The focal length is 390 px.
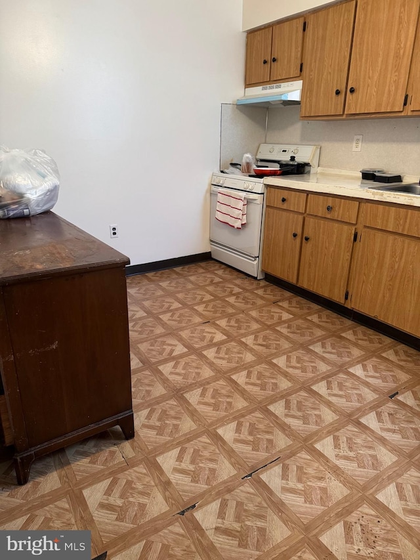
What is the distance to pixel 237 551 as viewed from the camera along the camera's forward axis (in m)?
1.20

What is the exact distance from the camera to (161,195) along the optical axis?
3.54 meters

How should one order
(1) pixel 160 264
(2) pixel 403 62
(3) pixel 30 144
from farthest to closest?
(1) pixel 160 264
(3) pixel 30 144
(2) pixel 403 62

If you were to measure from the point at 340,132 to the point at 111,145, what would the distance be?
1.92m

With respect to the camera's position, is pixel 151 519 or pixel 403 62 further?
pixel 403 62

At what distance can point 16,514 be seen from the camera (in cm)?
130

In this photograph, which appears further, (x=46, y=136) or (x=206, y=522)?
(x=46, y=136)

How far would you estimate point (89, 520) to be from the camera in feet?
4.22

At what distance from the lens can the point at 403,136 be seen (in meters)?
2.79

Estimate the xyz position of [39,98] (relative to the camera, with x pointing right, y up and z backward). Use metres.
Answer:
(-1.24, 1.31, -2.79)

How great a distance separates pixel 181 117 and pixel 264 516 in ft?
10.3

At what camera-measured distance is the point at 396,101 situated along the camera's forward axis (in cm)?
246

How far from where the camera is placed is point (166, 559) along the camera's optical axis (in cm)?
117

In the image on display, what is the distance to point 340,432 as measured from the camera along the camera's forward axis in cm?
170

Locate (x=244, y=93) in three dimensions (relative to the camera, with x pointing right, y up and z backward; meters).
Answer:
(0.34, 1.82, -3.76)

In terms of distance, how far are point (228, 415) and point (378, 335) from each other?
4.37 feet

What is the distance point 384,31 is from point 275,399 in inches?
93.4

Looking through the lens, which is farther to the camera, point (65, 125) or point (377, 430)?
point (65, 125)

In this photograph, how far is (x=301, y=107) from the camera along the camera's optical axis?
3.16m

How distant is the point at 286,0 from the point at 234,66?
27.6 inches

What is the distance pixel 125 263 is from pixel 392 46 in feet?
7.43

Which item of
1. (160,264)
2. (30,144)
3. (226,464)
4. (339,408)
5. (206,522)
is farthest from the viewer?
(160,264)

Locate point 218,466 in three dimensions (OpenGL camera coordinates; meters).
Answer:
(0.03, -0.73, -1.51)
